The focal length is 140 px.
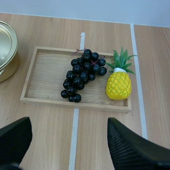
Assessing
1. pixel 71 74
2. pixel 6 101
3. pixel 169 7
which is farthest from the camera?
pixel 169 7

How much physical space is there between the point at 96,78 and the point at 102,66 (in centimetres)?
3.7

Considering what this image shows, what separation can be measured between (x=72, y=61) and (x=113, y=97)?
0.413ft

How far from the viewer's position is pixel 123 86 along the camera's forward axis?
0.30 m

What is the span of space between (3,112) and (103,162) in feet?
0.85

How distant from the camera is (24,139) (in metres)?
0.10

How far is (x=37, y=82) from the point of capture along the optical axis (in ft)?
1.15

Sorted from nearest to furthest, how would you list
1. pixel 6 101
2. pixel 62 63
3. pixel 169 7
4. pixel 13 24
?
pixel 6 101
pixel 62 63
pixel 169 7
pixel 13 24

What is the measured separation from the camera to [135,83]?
0.38m

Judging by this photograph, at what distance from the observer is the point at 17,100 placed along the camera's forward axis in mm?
338

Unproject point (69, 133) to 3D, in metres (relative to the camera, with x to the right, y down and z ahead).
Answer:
(-0.034, 0.111, 0.312)

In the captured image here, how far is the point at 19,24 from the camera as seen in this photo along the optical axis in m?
0.44

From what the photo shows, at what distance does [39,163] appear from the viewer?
0.931 feet

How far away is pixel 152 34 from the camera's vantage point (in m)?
0.46

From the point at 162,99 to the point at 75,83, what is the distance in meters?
0.24

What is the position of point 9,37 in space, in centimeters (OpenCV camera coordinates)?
(-18.3, -11.5, 33.2)

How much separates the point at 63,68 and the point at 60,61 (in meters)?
0.02

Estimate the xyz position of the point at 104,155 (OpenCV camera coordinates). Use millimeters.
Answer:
(42, 154, 297)

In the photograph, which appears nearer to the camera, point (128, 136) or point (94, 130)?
point (128, 136)

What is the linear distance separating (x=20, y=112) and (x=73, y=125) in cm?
13.1

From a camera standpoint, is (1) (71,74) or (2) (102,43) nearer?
(1) (71,74)

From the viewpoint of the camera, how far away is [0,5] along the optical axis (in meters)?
0.44
